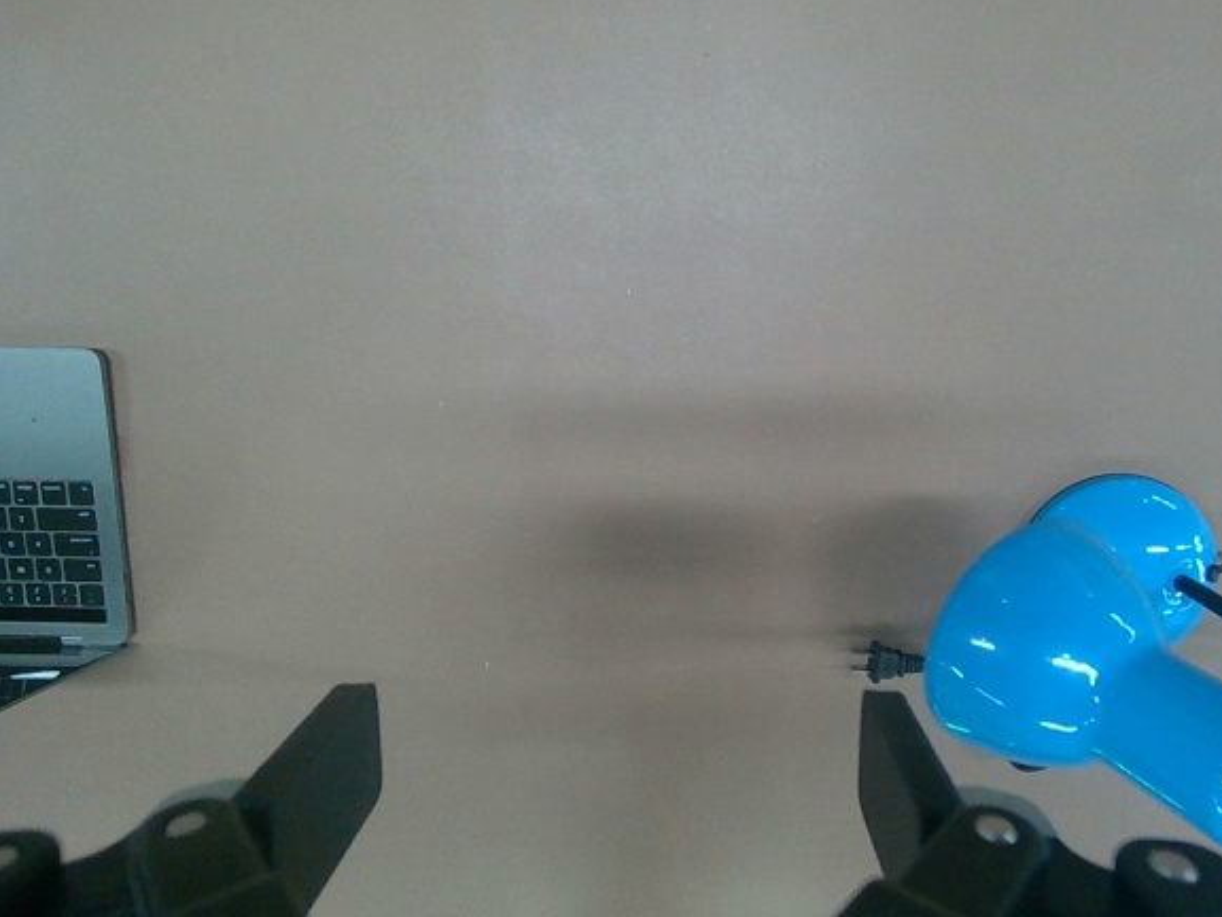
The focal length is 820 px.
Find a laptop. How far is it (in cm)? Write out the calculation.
Pixel: (66, 610)
Edge pixels: (65, 349), (65, 676)
Span in pixels = 676 - 349 = 327 px
True span ≈ 23.2 cm
Depth = focal length × true span / span in pixels = 820 × 23.2 / 327 = 58.2 cm
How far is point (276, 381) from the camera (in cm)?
55.8
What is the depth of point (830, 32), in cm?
52.3
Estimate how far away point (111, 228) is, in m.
0.541
